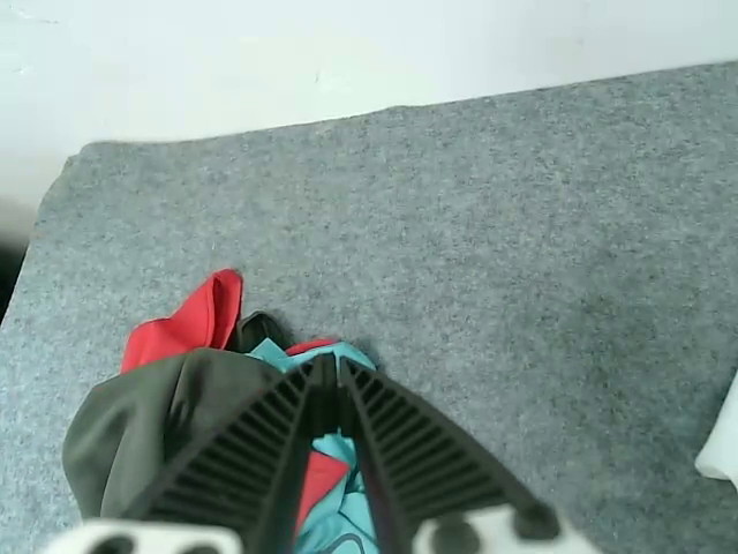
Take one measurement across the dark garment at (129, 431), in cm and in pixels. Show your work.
Real size ~ 12.8 cm
Endpoints: (69, 484), (221, 351)
Apparent size = sqrt((221 - 69)**2 + (484 - 351)**2) = 202 px
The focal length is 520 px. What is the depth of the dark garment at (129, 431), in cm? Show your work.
Distance = focal length * real size / apparent size = 520 * 12.8 / 202 = 33.0 cm
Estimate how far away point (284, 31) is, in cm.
43.1
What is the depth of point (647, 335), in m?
0.354
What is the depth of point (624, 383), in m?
0.344
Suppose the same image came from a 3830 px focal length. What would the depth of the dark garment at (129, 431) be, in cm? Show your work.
Distance = focal length * real size / apparent size = 3830 * 12.8 / 202 = 242.7 cm
